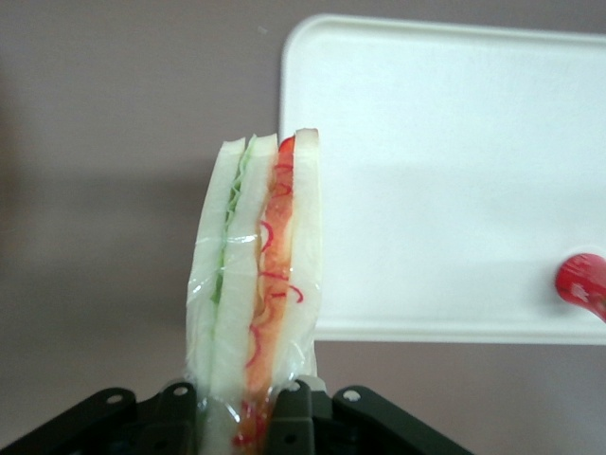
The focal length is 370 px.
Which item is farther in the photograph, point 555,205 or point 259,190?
point 555,205

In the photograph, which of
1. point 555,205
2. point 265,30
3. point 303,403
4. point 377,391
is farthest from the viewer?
point 377,391

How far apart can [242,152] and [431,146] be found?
0.197 m

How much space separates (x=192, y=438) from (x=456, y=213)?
11.66 inches

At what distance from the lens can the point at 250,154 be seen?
0.166m

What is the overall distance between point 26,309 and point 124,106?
0.668 feet

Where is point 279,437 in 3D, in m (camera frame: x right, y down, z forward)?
(-0.006, 0.048, 0.085)

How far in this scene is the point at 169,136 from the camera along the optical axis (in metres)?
0.300

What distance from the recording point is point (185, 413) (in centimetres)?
9.8

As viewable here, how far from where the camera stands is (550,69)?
0.988ft

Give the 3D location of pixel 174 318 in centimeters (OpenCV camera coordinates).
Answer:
(-12.1, 7.9, 33.8)

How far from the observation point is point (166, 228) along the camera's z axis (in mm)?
318

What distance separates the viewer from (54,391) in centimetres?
34.8

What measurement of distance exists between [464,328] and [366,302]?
0.101 metres

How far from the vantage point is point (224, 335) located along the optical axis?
119mm

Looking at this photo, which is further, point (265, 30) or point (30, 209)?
point (30, 209)

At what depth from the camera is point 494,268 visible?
0.340 meters

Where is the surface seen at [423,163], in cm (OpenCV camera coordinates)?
(10.1, -5.9, 31.4)

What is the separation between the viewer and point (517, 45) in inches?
11.63

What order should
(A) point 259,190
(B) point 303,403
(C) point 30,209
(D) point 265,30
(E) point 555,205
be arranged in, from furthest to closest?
1. (E) point 555,205
2. (C) point 30,209
3. (D) point 265,30
4. (A) point 259,190
5. (B) point 303,403

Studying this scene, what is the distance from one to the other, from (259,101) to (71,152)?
0.524 feet

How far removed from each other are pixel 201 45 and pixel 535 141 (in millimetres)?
289

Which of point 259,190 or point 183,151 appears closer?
point 259,190
